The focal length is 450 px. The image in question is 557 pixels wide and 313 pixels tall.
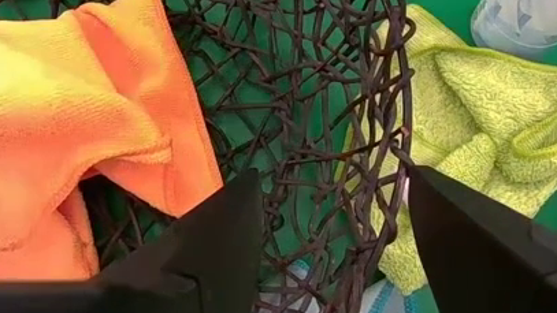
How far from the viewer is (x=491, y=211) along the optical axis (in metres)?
0.079

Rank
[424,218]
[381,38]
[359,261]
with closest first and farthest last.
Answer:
[424,218] → [359,261] → [381,38]

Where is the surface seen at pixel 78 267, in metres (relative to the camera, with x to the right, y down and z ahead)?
(-0.106, 0.058, 0.244)

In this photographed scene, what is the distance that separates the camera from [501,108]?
10.65 inches

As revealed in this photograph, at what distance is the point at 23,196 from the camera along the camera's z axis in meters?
0.195

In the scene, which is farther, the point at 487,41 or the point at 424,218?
the point at 487,41

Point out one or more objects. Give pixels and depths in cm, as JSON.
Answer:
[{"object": "light-green towel", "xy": [539, 108], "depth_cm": 27.0}]

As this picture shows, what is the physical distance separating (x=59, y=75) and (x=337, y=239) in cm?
17.8

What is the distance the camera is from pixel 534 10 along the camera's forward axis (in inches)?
9.78

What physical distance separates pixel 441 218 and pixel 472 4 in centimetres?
29.6

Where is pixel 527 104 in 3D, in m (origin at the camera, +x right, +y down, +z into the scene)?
(0.155, -0.032, 0.270)

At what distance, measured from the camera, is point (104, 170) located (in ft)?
0.769

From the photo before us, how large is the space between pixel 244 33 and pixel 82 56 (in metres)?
0.110

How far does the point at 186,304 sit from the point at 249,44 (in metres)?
0.271

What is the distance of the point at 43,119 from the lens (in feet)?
0.633

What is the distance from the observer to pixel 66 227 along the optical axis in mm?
240

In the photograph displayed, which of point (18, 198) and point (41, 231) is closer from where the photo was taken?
point (18, 198)

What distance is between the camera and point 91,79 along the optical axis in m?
0.246
